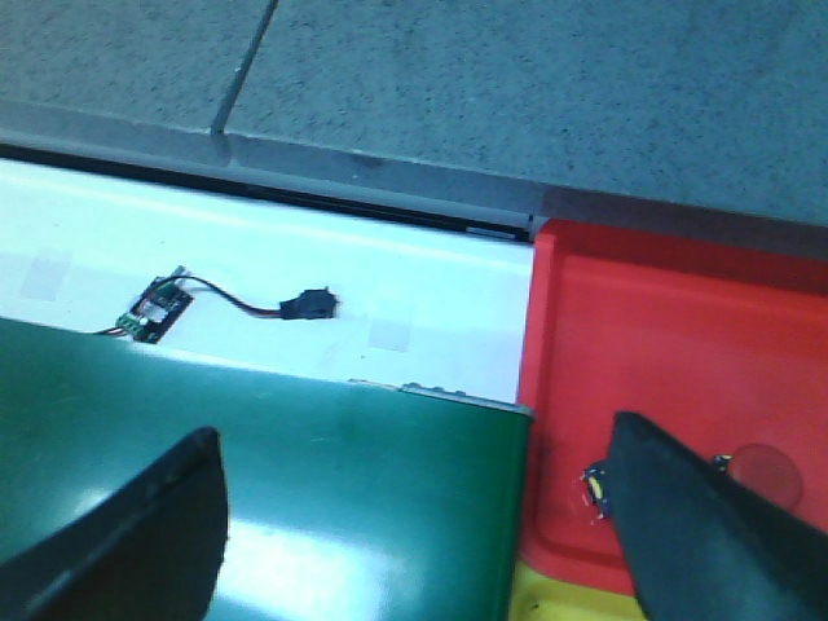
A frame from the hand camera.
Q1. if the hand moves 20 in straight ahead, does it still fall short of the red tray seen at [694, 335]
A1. No.

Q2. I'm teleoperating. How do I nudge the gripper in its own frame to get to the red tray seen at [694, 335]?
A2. 7.8 in to the right, 4.6 in down, 12.8 in forward.

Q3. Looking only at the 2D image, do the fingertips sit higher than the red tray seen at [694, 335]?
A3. No.

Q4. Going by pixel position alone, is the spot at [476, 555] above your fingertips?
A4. No.

